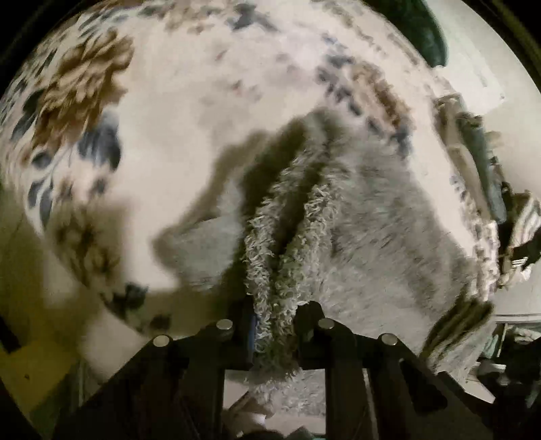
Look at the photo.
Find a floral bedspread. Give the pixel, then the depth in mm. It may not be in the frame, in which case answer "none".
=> (169,85), 129 mm
